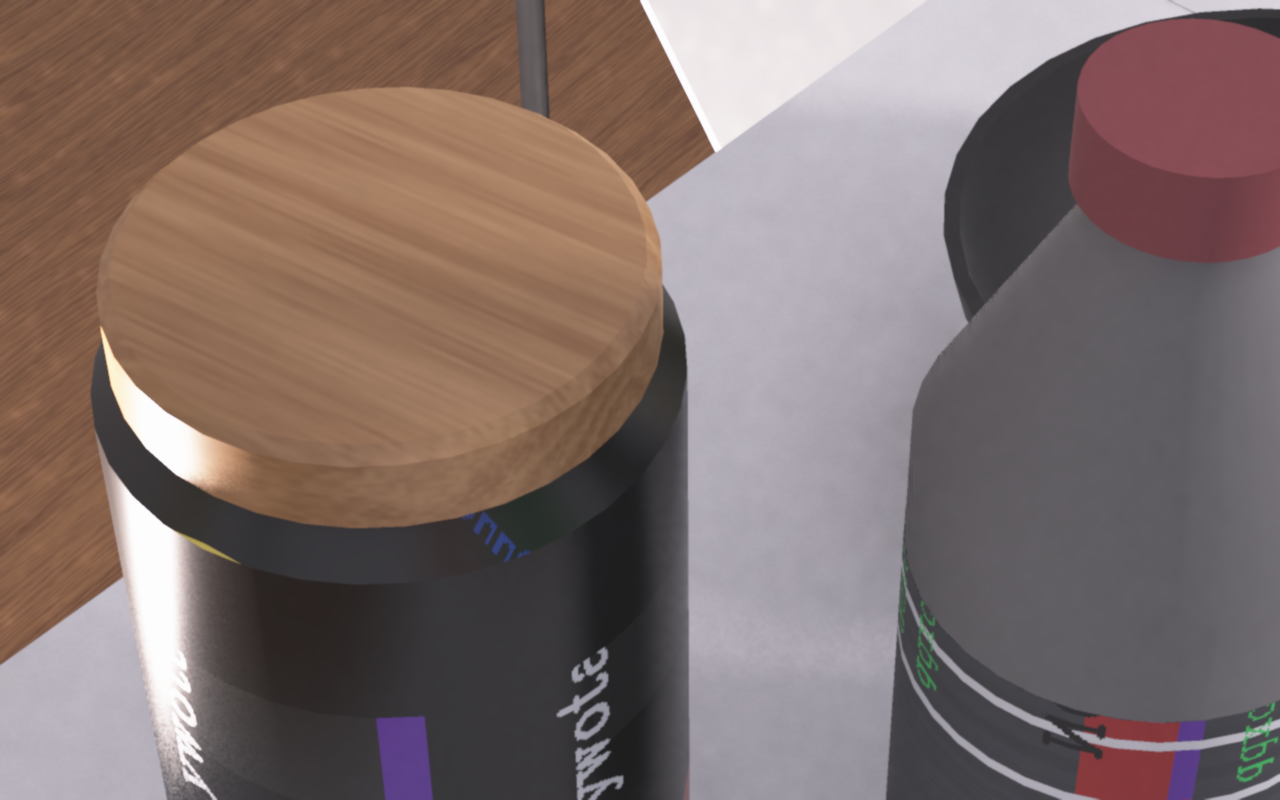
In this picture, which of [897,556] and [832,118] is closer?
[897,556]

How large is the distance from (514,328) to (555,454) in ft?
0.058

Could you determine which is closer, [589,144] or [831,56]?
[589,144]

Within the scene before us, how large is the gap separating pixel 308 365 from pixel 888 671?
0.616 feet

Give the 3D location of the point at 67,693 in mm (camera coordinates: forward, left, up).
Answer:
(546, 102, -52)

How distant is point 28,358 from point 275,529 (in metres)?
2.240

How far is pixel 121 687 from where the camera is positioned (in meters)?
0.547

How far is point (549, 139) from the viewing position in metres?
0.421

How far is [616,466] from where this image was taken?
400 mm

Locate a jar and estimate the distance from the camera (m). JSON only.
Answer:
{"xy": [400, 459], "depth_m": 0.379}

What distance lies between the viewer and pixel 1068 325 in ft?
1.229

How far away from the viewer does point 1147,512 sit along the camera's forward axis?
375 mm

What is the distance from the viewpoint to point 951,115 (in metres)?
0.659

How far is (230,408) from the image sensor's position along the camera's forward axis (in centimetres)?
38.3

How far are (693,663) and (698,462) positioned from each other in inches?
1.99

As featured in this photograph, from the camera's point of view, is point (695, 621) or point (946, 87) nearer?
point (695, 621)

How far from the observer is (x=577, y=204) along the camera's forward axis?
1.347 feet

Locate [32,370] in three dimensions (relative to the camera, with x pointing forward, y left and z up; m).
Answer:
(2.570, 0.510, 0.025)
